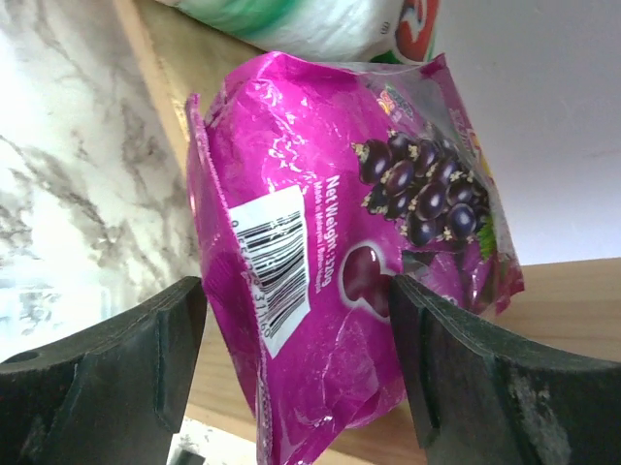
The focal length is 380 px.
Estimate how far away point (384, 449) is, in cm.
15.7
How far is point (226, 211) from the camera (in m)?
0.100
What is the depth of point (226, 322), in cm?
11.5
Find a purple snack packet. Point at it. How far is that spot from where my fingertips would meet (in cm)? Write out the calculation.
Where the fingertips would meet: pixel (297, 285), depth ≈ 14.9 cm
Purple snack packet: pixel (330, 252), depth ≈ 12.4 cm
Forward = object depth - fingertip depth = 12.4 - 14.9 = -2.5 cm
Right of the fingertips ≈ 1.2 cm
Down from the fingertips ≈ -1.4 cm
Straight-line distance = √(forward² + right² + down²) = √((-2.5)² + 1.2² + (-1.4)²) = 3.1 cm
